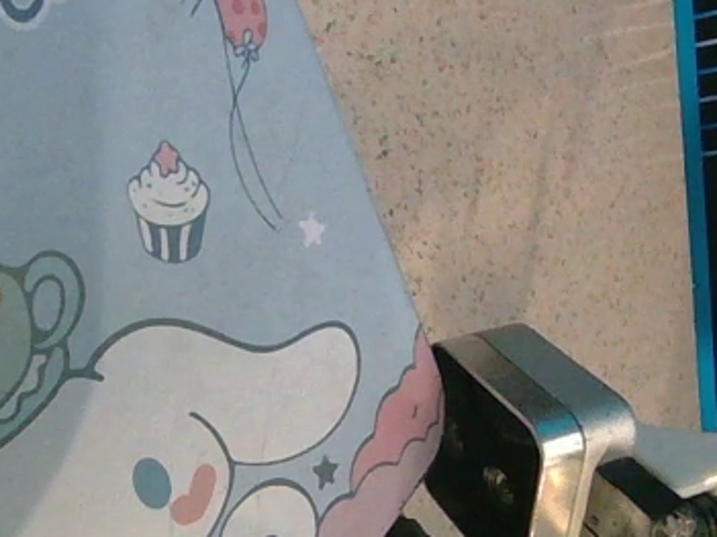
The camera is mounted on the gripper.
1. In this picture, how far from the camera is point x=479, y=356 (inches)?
6.2
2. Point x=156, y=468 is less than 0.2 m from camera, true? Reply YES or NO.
YES
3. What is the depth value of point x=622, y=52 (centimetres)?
44.7
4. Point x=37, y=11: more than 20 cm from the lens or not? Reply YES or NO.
NO
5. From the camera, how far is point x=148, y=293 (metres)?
0.108
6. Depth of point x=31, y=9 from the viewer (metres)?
0.095
